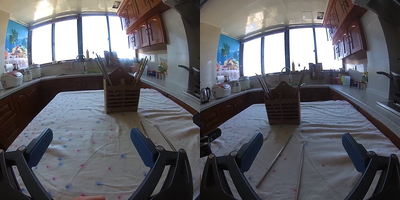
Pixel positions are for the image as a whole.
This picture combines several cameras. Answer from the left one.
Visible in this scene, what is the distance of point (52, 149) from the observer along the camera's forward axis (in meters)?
0.196

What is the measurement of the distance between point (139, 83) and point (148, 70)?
1.585m

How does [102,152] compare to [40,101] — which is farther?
[40,101]

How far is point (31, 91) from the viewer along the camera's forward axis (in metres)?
1.088

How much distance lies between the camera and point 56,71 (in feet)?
5.910

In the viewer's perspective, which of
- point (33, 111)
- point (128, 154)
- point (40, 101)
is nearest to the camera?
point (128, 154)

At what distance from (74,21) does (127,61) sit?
5.013 feet

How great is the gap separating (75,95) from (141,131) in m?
0.462

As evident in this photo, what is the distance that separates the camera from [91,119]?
33.7 cm

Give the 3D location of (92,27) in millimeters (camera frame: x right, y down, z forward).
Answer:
(-127, -1676, 1707)

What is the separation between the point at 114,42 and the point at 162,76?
1.405 metres

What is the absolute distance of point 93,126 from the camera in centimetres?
30.1

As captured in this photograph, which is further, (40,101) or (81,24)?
(81,24)

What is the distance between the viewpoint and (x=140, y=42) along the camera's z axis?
1239 millimetres

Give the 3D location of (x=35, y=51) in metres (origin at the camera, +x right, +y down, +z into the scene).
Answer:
(-1.568, -1.228, 1.725)

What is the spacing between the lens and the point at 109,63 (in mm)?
1660

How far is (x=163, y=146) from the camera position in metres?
0.194
